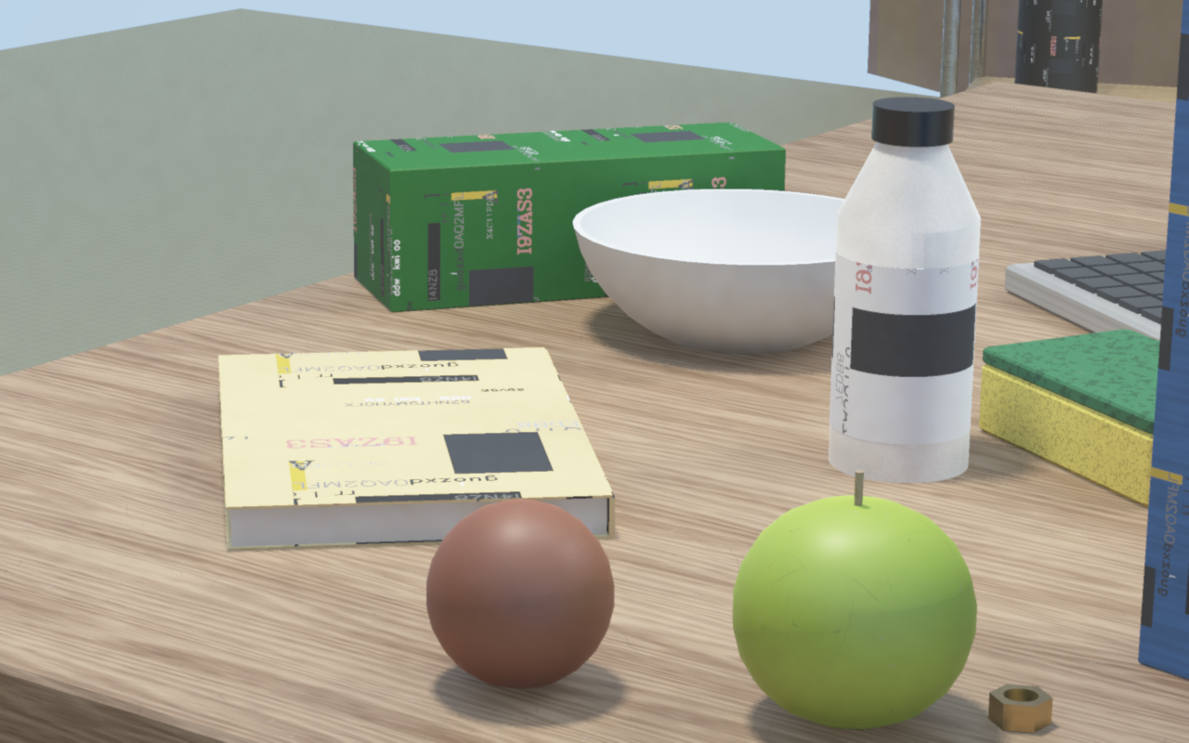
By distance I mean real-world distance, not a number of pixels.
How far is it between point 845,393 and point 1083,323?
248 millimetres

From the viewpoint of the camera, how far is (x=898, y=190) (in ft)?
3.439

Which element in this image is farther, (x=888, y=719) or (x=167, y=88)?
(x=167, y=88)

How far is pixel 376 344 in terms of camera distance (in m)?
1.250

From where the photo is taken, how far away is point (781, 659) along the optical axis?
81.9 centimetres

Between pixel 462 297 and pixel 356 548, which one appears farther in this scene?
pixel 462 297

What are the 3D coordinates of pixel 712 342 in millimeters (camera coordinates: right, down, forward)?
(50, -12, 1228)

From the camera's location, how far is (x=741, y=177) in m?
1.339

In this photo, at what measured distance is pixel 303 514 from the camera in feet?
3.246

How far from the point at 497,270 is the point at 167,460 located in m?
0.267

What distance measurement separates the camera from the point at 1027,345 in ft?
3.707

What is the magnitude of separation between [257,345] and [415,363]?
113mm

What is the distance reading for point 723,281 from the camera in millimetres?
1194

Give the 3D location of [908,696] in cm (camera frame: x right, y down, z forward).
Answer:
(8.9, 9.2, 82.0)

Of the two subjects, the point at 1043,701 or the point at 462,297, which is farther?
the point at 462,297

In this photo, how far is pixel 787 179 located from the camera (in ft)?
5.230

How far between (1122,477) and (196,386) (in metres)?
0.379
